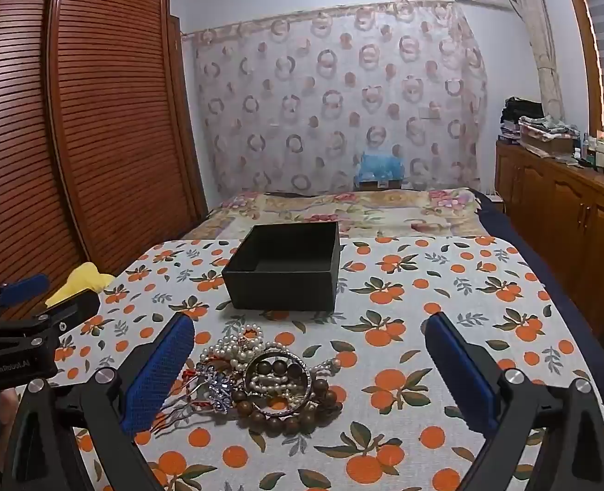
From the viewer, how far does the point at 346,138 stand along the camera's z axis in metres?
2.063

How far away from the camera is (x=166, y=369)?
0.089 metres

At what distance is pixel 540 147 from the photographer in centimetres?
119.1

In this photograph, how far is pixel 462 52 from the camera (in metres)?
1.502

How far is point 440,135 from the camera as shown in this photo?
1852mm

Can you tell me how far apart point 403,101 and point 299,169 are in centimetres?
99.4

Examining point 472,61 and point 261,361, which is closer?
point 261,361

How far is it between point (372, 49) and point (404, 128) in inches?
26.14

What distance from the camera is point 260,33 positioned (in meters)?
1.772

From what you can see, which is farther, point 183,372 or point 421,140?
point 421,140

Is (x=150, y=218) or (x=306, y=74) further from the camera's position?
(x=306, y=74)

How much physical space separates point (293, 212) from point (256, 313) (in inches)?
45.33

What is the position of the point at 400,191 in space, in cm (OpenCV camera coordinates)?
(52.5, -28.9, 144.4)

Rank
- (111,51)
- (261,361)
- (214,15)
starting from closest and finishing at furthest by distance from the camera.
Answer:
(261,361) → (111,51) → (214,15)

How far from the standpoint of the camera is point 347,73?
182.6 centimetres

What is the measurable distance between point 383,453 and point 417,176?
2.165 meters

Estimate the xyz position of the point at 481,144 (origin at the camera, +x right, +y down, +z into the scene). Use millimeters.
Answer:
(1413, -784, 1813)

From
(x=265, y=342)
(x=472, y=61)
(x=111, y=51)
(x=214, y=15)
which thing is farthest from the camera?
(x=214, y=15)

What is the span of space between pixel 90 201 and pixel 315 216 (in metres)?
1.005

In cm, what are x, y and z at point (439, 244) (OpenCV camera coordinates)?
(21.6, 0.0, 41.2)

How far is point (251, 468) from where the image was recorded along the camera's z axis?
169 millimetres

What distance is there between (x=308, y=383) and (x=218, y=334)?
13.5cm

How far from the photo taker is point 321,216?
1372 millimetres
